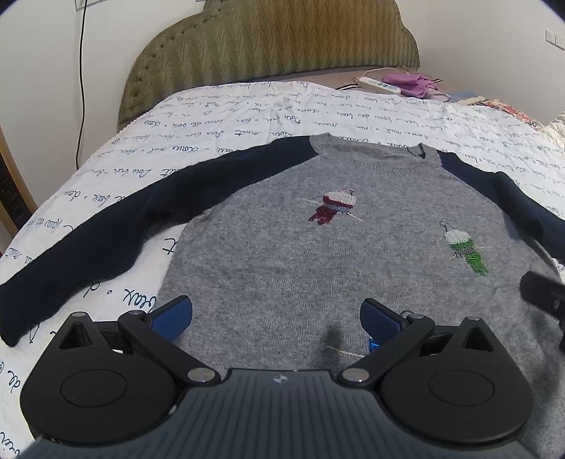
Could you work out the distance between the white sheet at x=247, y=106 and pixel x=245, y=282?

48.5 cm

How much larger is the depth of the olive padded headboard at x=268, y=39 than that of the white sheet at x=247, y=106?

33.5 cm

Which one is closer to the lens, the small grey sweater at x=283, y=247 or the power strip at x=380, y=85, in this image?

The small grey sweater

